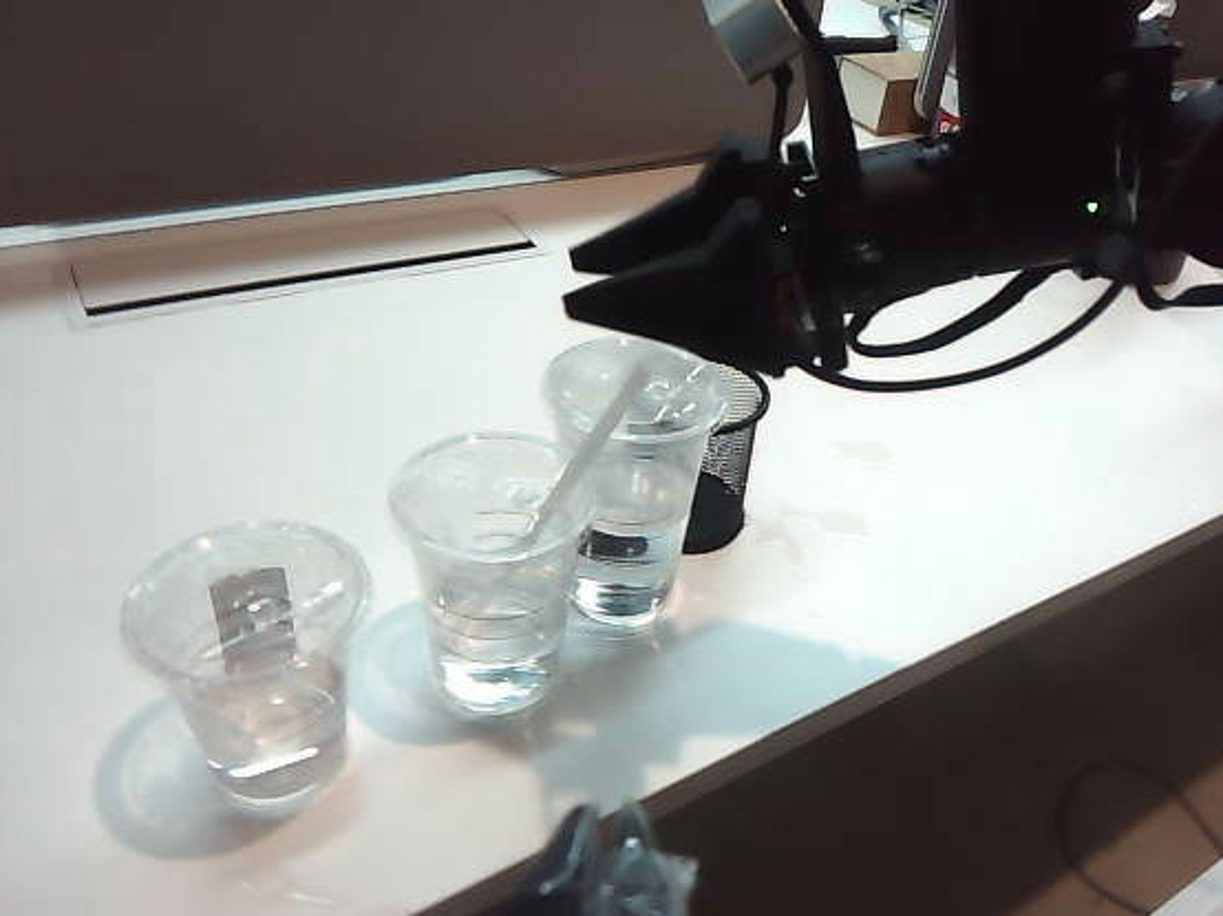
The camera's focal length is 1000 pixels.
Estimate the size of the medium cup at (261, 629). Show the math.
Actual span ≈ 12.3 cm
Edges: (200, 536), (343, 756)
Apparent span = sqrt((343 - 200)^2 + (756 - 536)^2) = 262 px
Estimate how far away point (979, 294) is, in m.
0.994
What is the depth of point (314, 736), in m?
0.446
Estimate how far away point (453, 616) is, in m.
0.475
